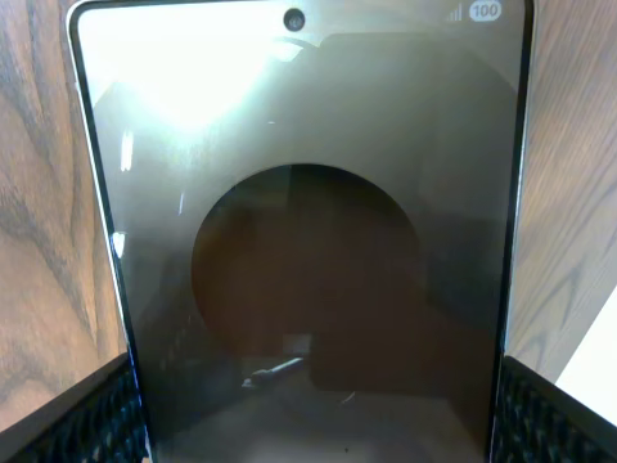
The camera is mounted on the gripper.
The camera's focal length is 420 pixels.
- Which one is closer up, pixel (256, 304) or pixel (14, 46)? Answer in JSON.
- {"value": "pixel (256, 304)"}
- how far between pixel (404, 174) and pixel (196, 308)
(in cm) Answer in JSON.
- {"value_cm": 4.8}
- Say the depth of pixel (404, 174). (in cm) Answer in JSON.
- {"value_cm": 7.4}
